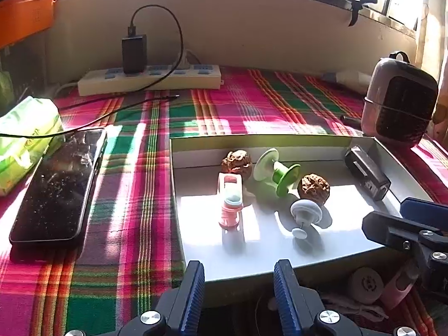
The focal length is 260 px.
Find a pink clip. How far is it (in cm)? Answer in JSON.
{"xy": [230, 186], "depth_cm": 21.0}
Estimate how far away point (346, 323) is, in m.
0.073
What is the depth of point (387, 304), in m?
0.160
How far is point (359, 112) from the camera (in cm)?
44.7
